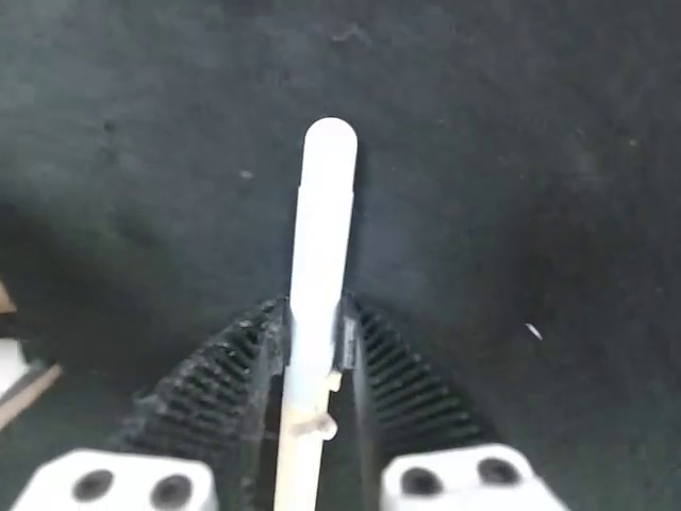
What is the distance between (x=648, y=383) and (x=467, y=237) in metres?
0.072

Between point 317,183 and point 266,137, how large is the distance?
0.017 m

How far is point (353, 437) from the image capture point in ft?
0.480

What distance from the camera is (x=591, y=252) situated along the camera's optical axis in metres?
0.125

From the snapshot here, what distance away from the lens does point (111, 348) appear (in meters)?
0.134

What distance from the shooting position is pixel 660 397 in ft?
0.461

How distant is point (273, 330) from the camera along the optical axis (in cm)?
11.7

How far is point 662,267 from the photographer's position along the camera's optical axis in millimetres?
129

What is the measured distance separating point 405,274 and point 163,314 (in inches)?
2.59

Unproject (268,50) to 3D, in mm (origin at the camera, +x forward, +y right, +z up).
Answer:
(108, -15, 44)

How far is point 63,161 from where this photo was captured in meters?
0.116

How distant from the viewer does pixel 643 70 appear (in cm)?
10.9

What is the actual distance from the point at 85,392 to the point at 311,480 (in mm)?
72

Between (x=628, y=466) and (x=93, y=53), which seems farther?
(x=628, y=466)

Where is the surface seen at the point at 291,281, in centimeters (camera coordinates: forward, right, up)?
(12.9, -1.2, -0.9)

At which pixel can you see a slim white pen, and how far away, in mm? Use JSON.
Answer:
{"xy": [321, 235], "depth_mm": 125}
